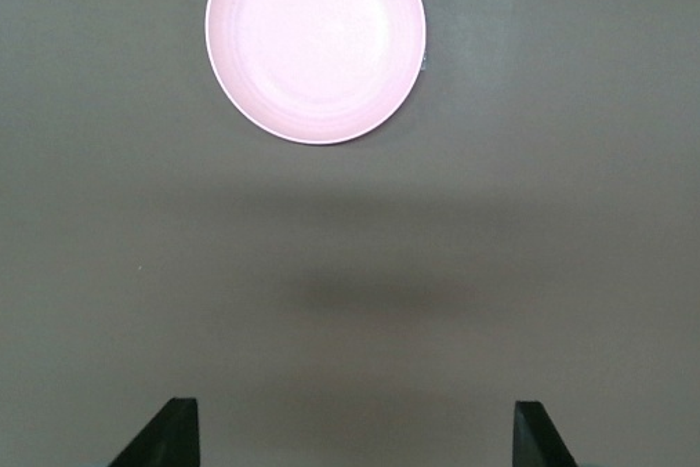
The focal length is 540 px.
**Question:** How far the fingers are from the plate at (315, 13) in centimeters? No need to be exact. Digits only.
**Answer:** 41

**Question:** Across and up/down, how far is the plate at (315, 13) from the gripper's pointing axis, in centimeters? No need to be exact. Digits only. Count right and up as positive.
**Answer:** [-6, 21]

